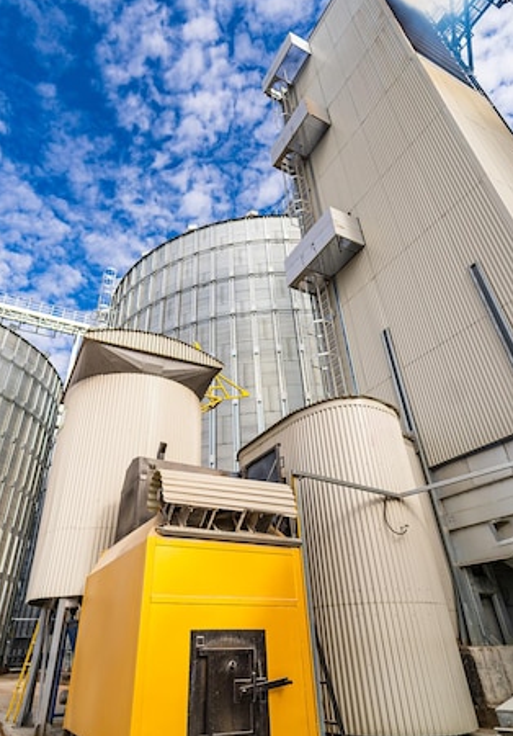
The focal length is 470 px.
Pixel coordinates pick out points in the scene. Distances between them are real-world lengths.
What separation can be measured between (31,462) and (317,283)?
22.9m

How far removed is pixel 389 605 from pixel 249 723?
12.9 feet

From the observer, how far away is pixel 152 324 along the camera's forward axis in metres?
28.9

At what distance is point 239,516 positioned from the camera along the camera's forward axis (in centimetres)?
795

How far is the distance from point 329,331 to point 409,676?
1179cm

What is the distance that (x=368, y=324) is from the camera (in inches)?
642

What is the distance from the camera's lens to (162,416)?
556 inches

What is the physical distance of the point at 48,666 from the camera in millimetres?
10764

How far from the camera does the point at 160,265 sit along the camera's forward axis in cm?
3078

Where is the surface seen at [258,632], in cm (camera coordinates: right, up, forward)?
(1, -347, 672)

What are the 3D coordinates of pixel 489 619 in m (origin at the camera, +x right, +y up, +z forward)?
(5.31, -5.67, 11.91)

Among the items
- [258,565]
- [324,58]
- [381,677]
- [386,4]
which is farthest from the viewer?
[324,58]

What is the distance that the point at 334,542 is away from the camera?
9.93 meters

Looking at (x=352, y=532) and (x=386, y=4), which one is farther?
(x=386, y=4)

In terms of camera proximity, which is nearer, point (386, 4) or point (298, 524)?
point (298, 524)

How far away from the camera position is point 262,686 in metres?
6.39

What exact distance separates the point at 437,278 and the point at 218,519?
31.2 ft

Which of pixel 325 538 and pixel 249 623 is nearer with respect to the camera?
pixel 249 623

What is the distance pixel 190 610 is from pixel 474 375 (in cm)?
921

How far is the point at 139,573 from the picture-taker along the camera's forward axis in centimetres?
638

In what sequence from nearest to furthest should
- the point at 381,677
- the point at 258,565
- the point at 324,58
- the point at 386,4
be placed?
the point at 258,565 → the point at 381,677 → the point at 386,4 → the point at 324,58

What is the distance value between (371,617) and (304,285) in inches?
519

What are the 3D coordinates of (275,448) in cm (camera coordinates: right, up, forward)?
(43, -190, 1174)
